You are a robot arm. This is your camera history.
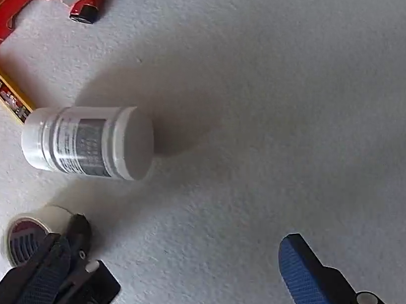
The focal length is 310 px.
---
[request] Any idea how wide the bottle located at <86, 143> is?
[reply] Approximately 1.4 in
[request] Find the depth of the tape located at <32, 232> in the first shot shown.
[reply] Approximately 6.7 in
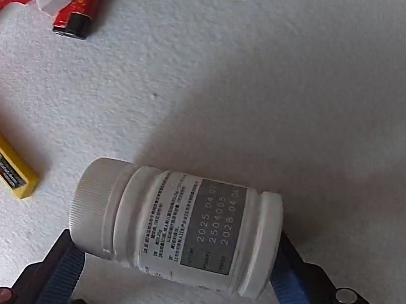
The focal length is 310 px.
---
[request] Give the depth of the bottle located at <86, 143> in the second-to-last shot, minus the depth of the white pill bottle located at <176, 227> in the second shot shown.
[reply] 2.3 in
